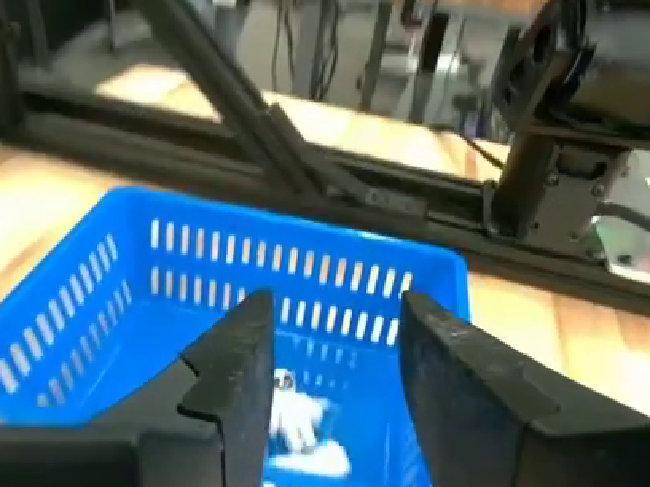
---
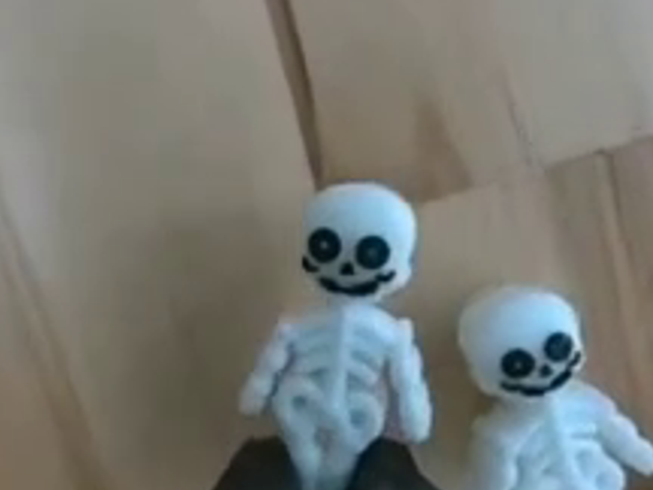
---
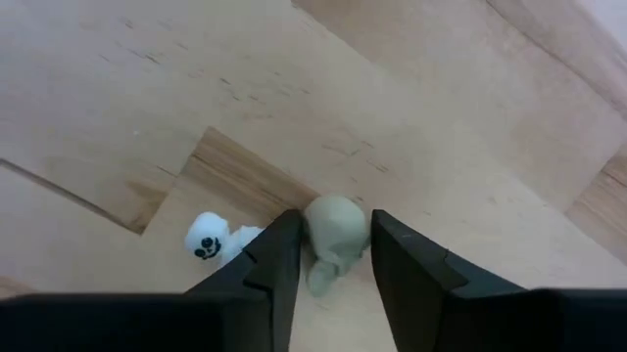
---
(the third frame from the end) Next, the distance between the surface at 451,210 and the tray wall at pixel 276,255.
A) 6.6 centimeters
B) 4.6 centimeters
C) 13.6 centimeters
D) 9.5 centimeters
C

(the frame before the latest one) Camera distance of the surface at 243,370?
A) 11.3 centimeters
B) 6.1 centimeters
A

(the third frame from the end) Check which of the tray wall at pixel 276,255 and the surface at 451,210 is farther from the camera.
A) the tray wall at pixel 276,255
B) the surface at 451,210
B

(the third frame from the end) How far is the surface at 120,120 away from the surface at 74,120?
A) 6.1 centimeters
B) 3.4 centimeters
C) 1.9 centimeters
B

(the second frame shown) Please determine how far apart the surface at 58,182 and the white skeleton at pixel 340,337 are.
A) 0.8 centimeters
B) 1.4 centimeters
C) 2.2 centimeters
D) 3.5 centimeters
D

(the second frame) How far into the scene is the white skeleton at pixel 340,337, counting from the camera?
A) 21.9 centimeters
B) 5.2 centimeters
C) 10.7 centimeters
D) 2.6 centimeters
C

